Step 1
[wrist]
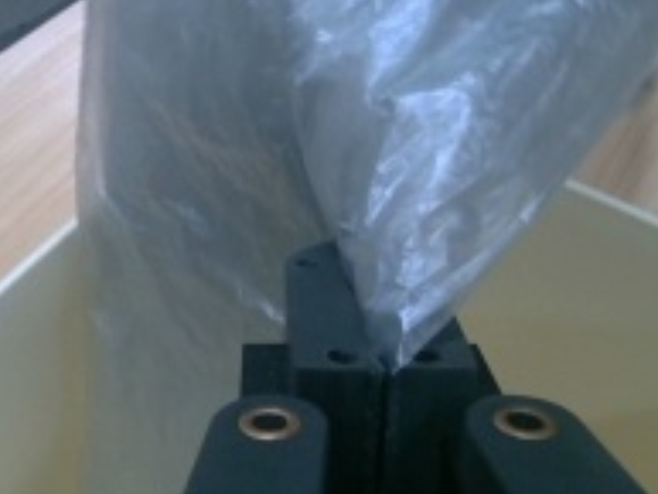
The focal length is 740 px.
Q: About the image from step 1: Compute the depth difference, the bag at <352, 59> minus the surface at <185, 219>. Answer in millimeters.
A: Around -36 mm.
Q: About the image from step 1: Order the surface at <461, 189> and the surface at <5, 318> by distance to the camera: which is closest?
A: The surface at <461, 189>.
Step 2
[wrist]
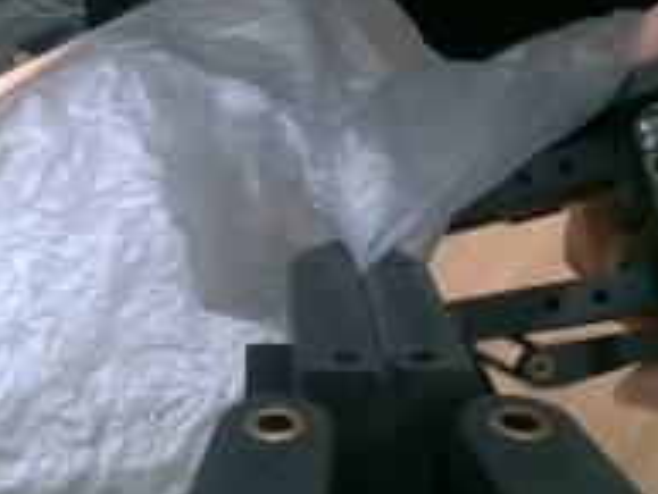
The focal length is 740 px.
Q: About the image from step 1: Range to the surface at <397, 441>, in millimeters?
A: Around 80 mm.
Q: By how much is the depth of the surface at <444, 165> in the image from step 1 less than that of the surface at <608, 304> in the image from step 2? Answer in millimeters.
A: 77 mm.
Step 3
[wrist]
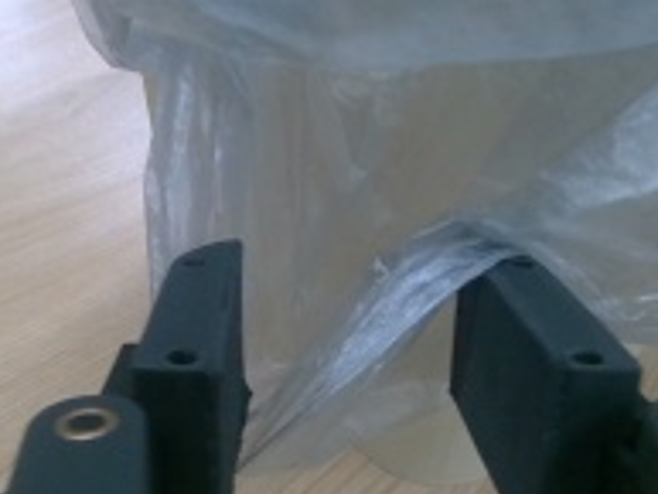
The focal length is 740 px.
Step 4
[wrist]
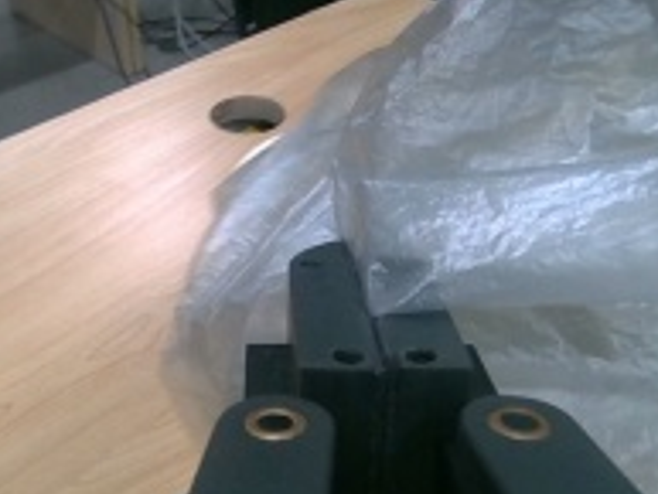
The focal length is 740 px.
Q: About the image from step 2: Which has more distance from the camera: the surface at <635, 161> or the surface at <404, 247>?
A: The surface at <635, 161>.
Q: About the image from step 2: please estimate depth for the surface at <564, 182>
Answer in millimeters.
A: Around 179 mm.
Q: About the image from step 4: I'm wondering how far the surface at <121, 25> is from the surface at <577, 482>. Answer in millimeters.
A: Around 1723 mm.
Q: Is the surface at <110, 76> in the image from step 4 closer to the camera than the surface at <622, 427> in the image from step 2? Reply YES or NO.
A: NO.
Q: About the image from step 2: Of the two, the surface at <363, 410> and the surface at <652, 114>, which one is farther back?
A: The surface at <652, 114>.
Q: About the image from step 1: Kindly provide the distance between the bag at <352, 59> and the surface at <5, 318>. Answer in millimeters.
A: Around 101 mm.
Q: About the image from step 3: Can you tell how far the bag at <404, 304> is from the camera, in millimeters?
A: Around 102 mm.
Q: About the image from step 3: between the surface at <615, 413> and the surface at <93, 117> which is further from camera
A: The surface at <93, 117>.
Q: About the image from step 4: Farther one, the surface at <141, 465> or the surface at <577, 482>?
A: The surface at <141, 465>.
